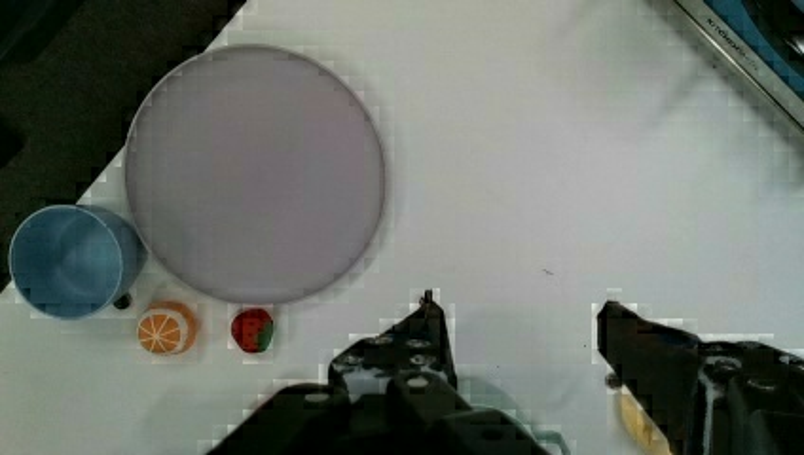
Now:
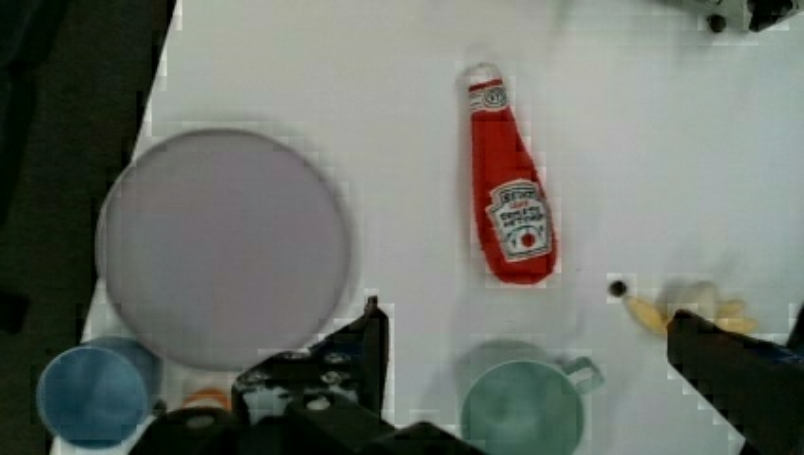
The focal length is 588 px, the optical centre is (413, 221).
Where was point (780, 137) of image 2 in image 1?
[691, 223]
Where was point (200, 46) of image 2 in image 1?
out of view
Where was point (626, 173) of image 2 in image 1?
[535, 191]
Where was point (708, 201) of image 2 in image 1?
[596, 251]
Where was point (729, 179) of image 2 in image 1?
[625, 239]
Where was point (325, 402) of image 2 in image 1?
on the gripper
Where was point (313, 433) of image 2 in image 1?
on the gripper
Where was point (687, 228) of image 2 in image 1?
[566, 267]
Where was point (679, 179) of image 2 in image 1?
[580, 219]
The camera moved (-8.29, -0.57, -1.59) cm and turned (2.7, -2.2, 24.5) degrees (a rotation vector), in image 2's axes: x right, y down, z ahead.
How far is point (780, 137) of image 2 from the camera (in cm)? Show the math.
In image 1: (691, 223)
Lens distortion: small
Corrected for the turn = (691, 223) rotated by (-2.7, 2.2, -24.5) degrees = (699, 128)
Disparity in x = 699 - 780 = -81 px
Pixels from centre = 699 - 413 = 286 px
Depth = (focal length * move right - pixels from centre * move ahead) / disparity = (588 * (-8.29) - 286 * (-1.59)) / (-81) = (-4874.52 - (-454.74)) / (-81) = -4419.78 / (-81) = 54.6 cm
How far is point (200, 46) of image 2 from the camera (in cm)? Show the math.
In image 1: out of view, so can't triangulate
Depth: about 53.5 cm
